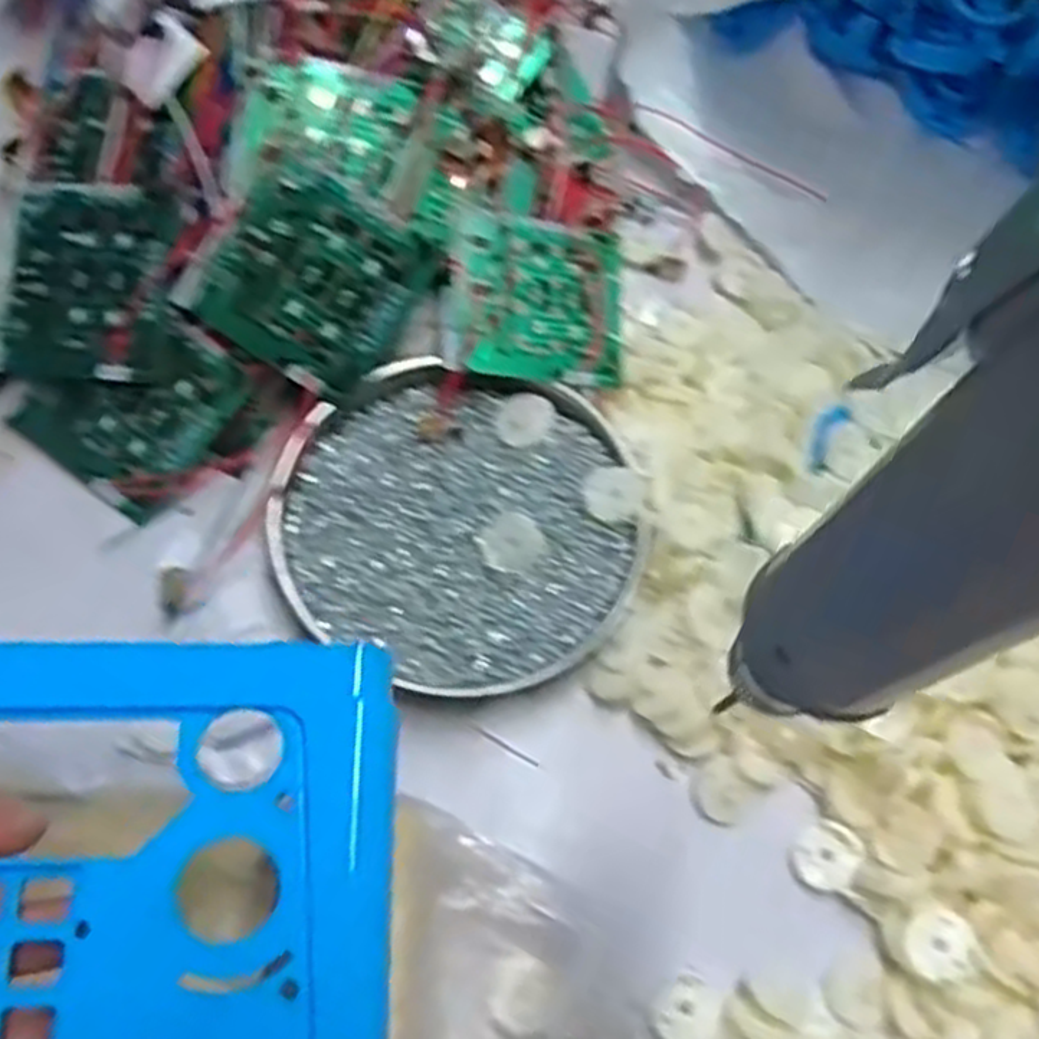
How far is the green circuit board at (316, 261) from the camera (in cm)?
39.5
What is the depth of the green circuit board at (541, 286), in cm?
42.5
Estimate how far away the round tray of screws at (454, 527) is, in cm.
39.9
